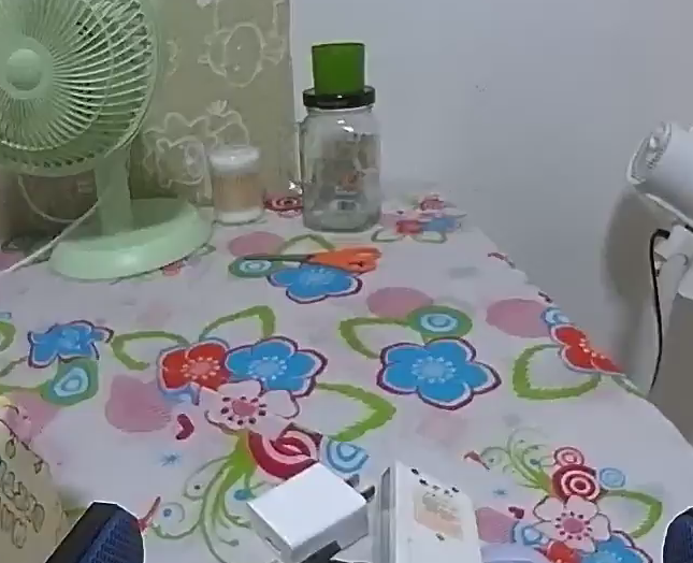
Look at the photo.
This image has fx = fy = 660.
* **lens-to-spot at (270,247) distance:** 64 cm
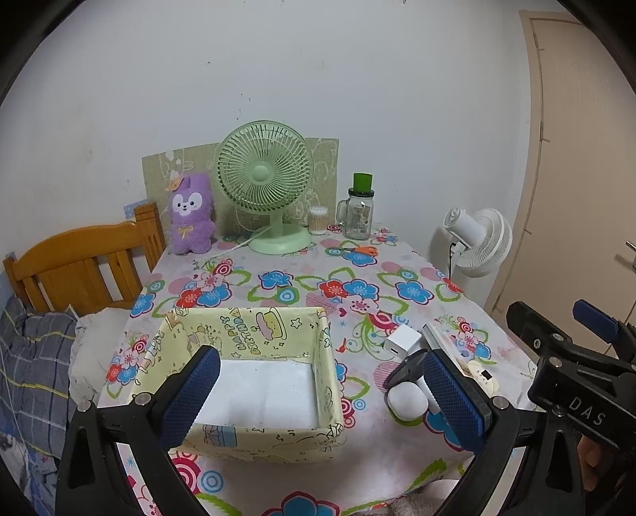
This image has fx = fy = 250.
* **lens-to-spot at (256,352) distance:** 30 cm
